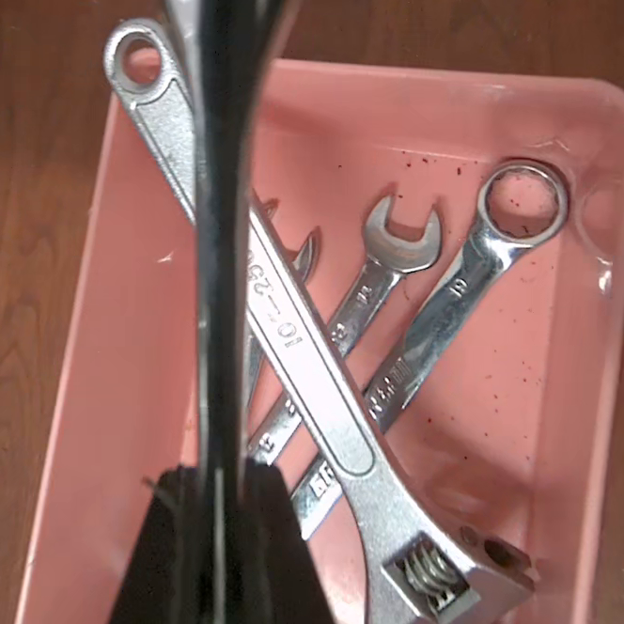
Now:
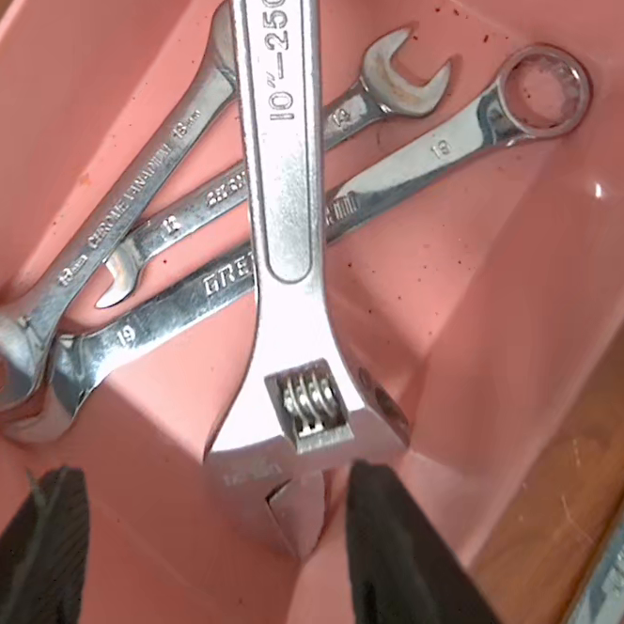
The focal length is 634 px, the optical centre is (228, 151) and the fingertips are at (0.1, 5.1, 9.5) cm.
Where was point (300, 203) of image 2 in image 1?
[341, 406]
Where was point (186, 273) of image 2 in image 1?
[297, 479]
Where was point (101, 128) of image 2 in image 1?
[183, 381]
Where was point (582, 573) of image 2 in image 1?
out of view
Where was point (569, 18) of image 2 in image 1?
[516, 131]
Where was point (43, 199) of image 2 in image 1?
[164, 455]
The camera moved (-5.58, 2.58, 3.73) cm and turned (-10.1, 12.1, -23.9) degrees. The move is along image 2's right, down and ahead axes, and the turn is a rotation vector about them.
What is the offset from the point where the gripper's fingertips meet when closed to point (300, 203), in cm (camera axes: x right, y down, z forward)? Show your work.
In image 1: (341, 406)
Lens distortion: small
Corrected for the turn = (341, 406) rotated by (10.1, -12.1, 23.9) degrees = (123, 282)
Parallax in x = 123 - 300 = -177 px
Pixels from centre = 123 - 228 = -105 px
Depth = (focal length × move right - pixels from centre × move ahead) / parallax = (634 × (-5.58) - (-105) × 3.73) / (-177) = (-3537.72 - (-391.65)) / (-177) = -3146.07 / (-177) = 17.8 cm
Right of the camera = (x - centre x) × depth / focal length = (300 - 228) × 17.8 / 634 = 2.0 cm
Down from the camera = (y - centre y) × depth / focal length = (203 - 151) × 17.8 / 634 = 1.5 cm
Offset = (right, down, depth) - fingertips = (2.0, 1.5, 17.8) - (0.1, 5.1, 9.5) = (1.9, -3.6, 8.3) cm
Would closing now pinch that exact spot? no
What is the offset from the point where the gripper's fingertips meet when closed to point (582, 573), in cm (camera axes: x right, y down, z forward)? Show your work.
In image 1: out of view, so can't triangulate
Estimated depth ≈ 20.6 cm
Right of the camera ≈ 11.6 cm
Down from the camera ≈ 12.9 cm
Offset = (right, down, depth) - fingertips = (11.6, 12.9, 20.6) - (0.1, 5.1, 9.5) = (11.5, 7.8, 11.1) cm
Would closing now pinch that exact spot? no
